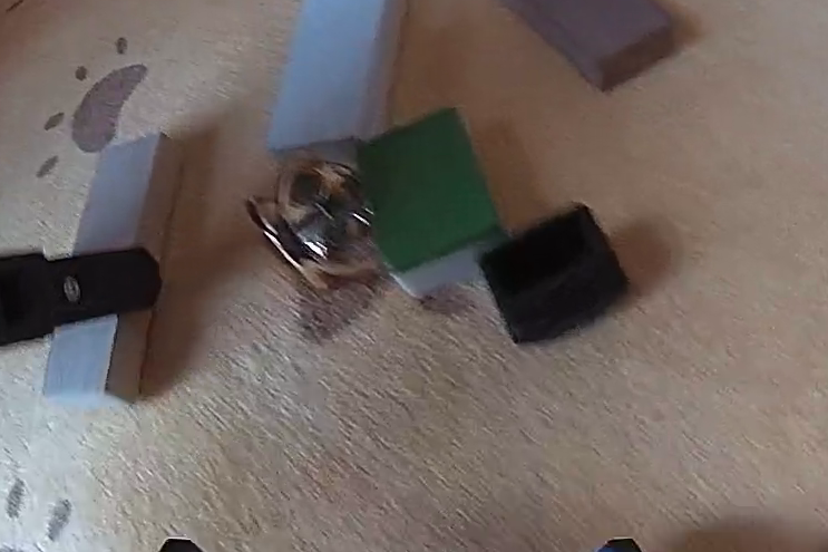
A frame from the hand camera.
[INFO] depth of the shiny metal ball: 16.6cm
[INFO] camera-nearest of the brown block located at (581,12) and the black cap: the black cap
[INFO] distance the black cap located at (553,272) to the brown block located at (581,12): 8.3cm
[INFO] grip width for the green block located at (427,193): 2.8cm
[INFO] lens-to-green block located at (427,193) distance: 15.8cm
